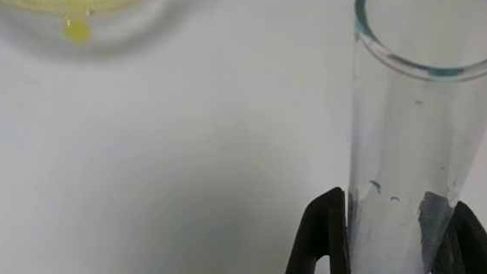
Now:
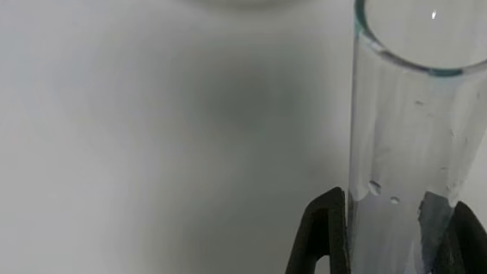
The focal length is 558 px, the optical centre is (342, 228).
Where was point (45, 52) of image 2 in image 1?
out of view
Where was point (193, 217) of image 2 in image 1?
[107, 259]
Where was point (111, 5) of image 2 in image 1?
out of view
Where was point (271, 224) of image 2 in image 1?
[187, 251]
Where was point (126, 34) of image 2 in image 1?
out of view
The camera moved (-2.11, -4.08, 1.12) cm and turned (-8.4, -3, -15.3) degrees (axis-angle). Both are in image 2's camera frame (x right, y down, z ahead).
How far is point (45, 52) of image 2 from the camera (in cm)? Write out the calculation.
In image 1: out of view, so can't triangulate
Depth by eye: about 16.7 cm
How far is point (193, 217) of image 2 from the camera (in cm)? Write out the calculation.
In image 1: (107, 259)
Lens distortion: small
Corrected for the turn = (107, 259) rotated by (8.4, 3, 15.3) degrees = (149, 119)
Parallax in y = 119 - 217 = -98 px
Pixels from centre = 119 - 228 = -109 px
Depth = (focal length * move down - pixels from centre * move ahead) / parallax = (558 * (-4.08) - (-109) * 1.12) / (-98) = (-2276.64 - (-122.08)) / (-98) = -2154.56 / (-98) = 22.0 cm
